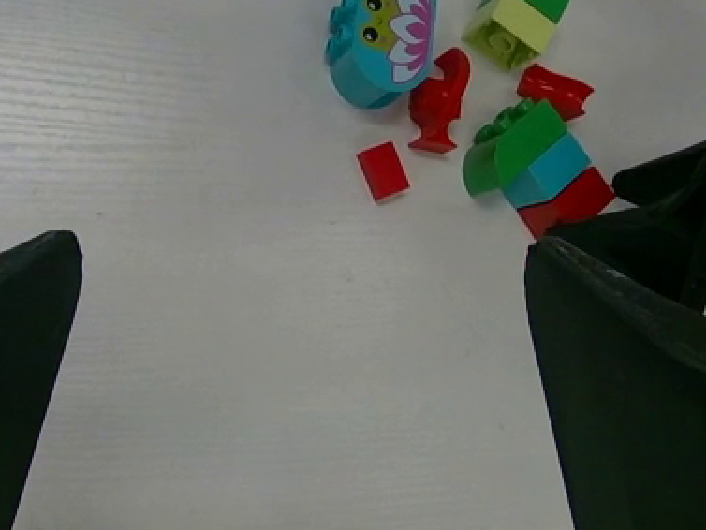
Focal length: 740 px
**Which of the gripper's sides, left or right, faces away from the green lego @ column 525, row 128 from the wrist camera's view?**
left

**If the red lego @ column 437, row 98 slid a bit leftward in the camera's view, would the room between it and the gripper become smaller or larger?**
smaller

